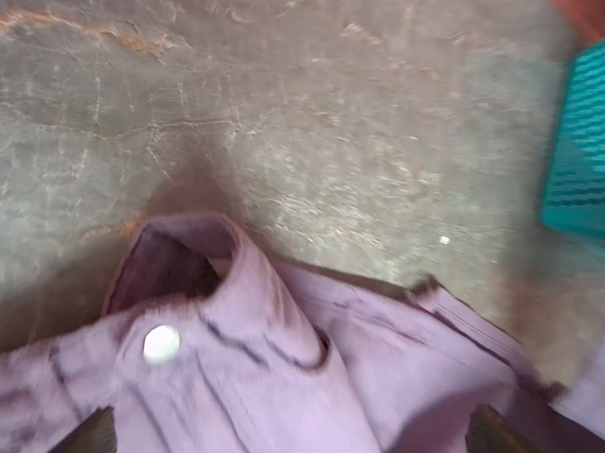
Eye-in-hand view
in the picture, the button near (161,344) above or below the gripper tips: above
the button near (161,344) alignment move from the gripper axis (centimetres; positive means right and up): (-6, -3)
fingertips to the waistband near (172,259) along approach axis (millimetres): 116
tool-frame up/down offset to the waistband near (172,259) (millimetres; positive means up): -25
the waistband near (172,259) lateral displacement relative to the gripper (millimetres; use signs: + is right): -71
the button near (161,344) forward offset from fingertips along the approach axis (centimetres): 6
